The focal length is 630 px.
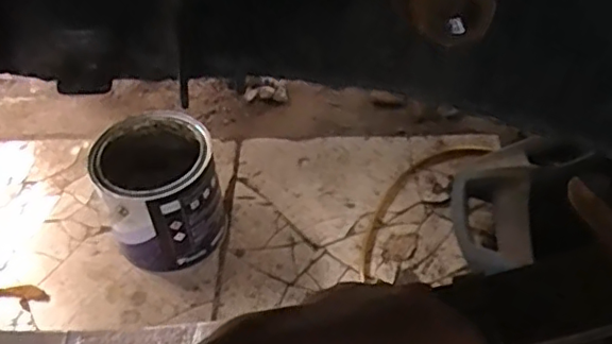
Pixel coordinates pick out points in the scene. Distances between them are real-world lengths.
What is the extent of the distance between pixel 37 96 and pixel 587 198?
87.2 centimetres

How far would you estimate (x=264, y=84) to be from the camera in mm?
1018

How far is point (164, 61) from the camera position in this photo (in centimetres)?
24.4

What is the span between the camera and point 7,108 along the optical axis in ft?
3.341

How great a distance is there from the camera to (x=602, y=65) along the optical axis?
26.7 cm

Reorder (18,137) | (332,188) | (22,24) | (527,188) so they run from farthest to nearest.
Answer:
(18,137) → (332,188) → (527,188) → (22,24)

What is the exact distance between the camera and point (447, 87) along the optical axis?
0.267 m

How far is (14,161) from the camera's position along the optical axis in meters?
0.963

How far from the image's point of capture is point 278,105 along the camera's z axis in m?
1.014

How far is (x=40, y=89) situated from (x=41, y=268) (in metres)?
0.323

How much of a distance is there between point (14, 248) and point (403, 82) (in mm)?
779

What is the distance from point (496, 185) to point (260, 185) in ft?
1.070

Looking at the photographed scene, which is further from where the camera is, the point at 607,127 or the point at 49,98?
the point at 49,98

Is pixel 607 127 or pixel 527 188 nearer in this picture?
pixel 607 127

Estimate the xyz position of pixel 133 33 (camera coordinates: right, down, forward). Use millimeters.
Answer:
(-66, -53, 240)

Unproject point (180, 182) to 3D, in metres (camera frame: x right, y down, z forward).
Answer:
(-0.149, 0.012, 0.747)

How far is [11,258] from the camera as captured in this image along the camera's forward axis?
876 millimetres

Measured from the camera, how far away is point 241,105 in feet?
3.346

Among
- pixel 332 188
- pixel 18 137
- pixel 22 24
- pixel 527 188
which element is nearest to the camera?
pixel 22 24

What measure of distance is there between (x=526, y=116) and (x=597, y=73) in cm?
3.4

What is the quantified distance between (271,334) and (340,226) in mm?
618

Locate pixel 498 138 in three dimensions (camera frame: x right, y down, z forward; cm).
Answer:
(28.3, -4.9, 92.7)

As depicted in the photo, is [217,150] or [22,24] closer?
[22,24]
